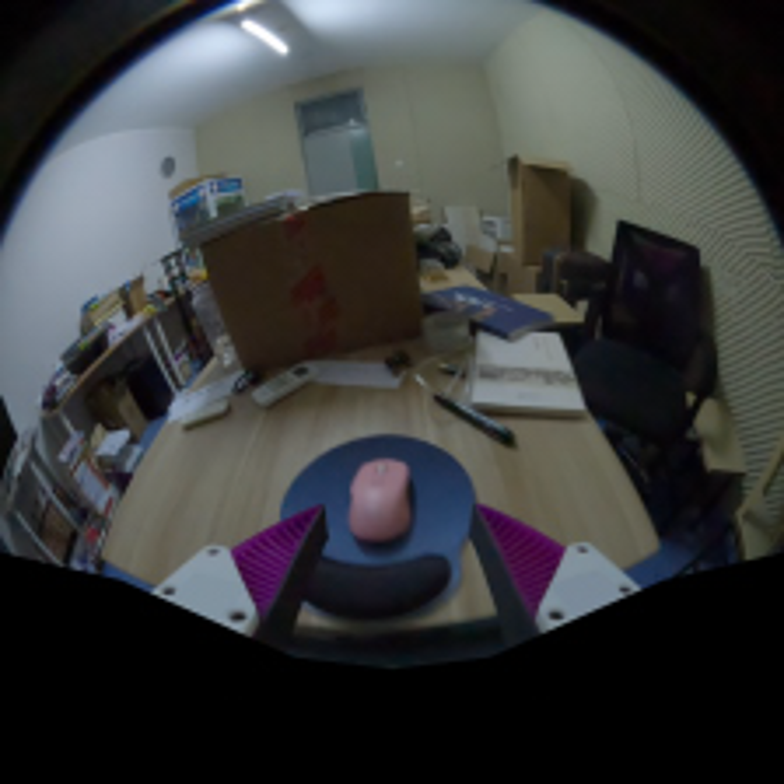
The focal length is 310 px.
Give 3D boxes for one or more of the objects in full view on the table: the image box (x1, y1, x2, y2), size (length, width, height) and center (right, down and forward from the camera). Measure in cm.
black pen: [434, 392, 514, 448], [13.9, 1.9, 1.5], [11.2, 3.8, 41.7] cm

